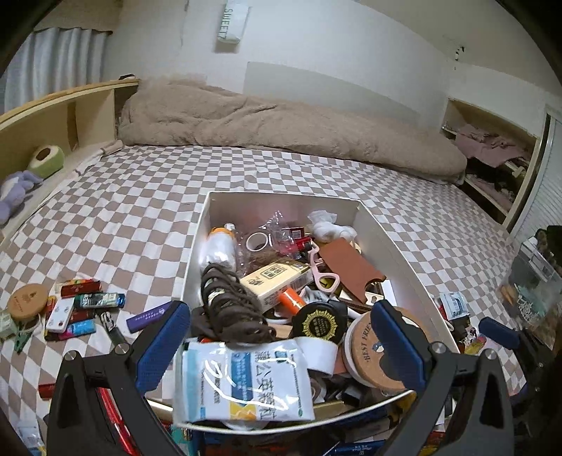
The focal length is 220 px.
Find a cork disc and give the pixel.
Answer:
(27, 301)

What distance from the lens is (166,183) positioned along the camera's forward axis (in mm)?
525

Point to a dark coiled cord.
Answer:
[228,305]

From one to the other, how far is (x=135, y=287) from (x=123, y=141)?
770 millimetres

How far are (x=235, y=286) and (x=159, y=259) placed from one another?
20.1 centimetres

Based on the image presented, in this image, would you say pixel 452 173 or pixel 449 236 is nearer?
pixel 449 236

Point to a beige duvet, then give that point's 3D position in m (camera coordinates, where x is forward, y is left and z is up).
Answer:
(281, 129), at (0.840, -0.011, 0.476)

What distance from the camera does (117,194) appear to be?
43.8 cm

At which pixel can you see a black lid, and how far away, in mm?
(318, 322), 187 mm

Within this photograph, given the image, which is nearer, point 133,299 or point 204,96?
point 133,299

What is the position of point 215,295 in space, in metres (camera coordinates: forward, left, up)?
(0.173, 0.053, -0.046)

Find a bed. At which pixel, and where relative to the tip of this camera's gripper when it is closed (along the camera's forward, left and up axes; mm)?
[147,210], offset (296, 299, 104)

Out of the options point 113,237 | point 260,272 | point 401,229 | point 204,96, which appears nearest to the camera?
point 260,272

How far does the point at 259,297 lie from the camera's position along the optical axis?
0.217 m

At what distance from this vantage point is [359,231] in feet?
1.211

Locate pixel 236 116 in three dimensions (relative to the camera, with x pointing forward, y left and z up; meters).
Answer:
(0.805, 0.182, 0.532)

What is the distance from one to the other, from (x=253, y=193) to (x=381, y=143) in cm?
83.1

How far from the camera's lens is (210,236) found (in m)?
0.291

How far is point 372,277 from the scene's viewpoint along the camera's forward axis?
0.243 meters

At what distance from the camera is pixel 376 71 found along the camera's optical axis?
34.86 inches

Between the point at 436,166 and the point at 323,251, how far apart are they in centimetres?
109.6

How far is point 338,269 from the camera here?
269mm

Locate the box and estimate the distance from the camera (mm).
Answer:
[386,241], 292 mm
